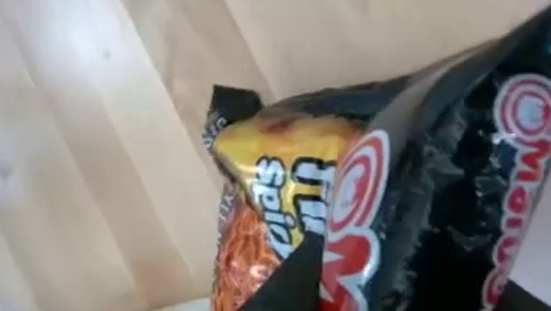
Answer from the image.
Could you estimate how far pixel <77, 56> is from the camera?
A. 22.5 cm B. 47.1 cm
A. 22.5 cm
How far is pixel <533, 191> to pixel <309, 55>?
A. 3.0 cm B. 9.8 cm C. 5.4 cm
B. 9.8 cm
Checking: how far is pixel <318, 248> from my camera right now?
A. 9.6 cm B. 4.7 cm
A. 9.6 cm
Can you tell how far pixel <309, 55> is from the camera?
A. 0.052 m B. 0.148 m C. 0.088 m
B. 0.148 m
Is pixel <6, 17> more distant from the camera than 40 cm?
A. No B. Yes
A. No
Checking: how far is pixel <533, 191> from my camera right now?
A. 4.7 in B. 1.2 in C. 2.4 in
C. 2.4 in
